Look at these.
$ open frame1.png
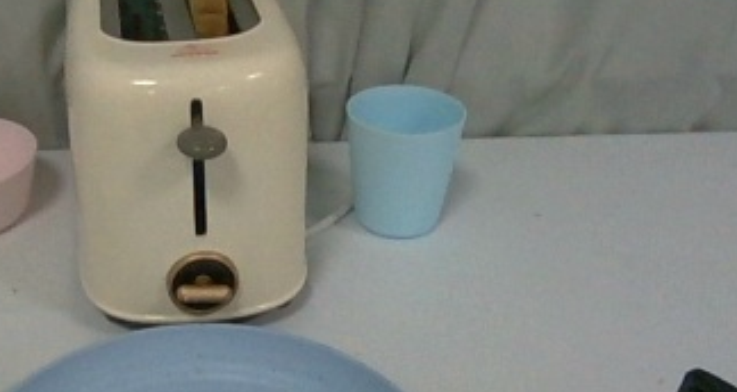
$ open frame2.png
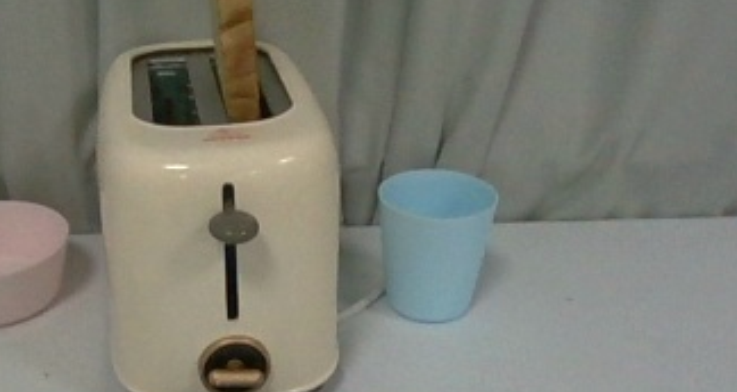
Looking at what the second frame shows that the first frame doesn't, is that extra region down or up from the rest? Up
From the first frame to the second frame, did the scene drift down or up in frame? Down
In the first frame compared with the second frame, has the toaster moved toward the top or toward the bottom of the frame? Toward the top
